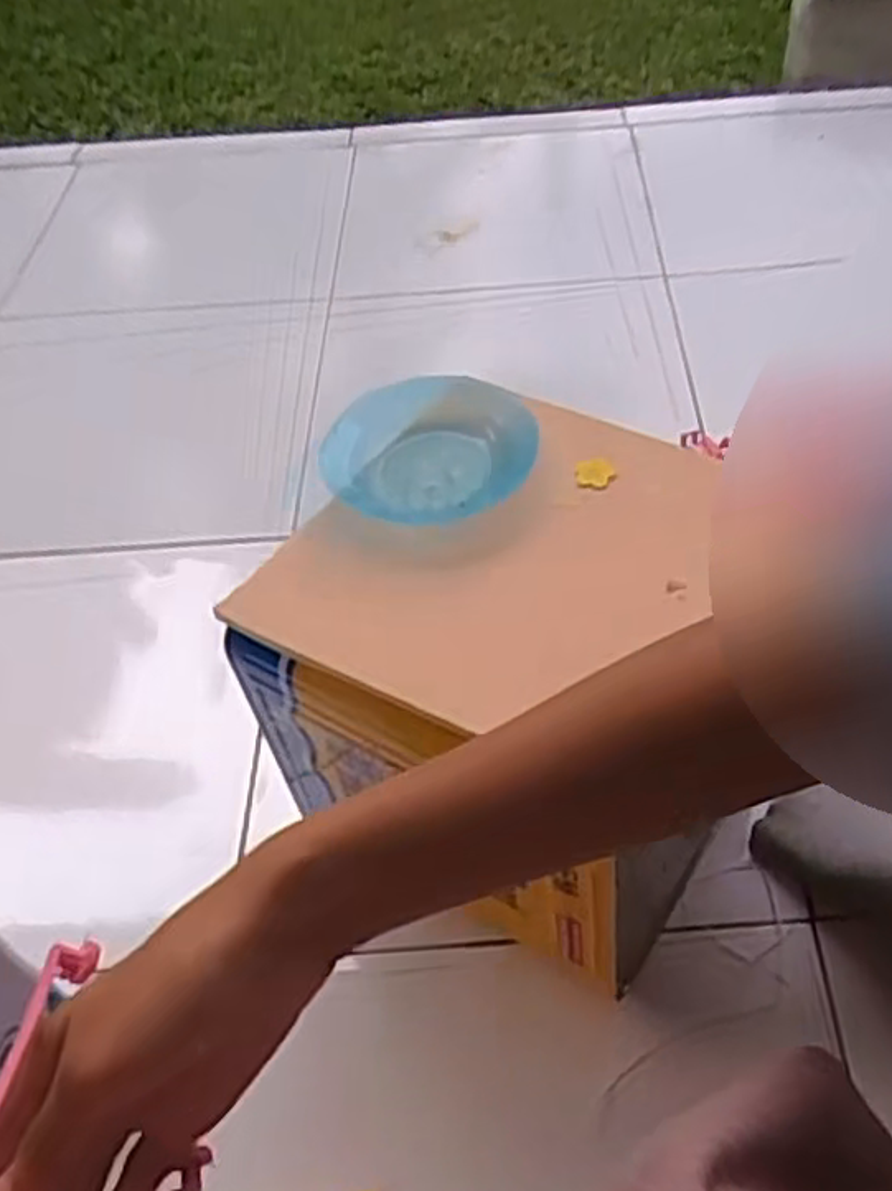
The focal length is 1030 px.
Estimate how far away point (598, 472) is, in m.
0.622
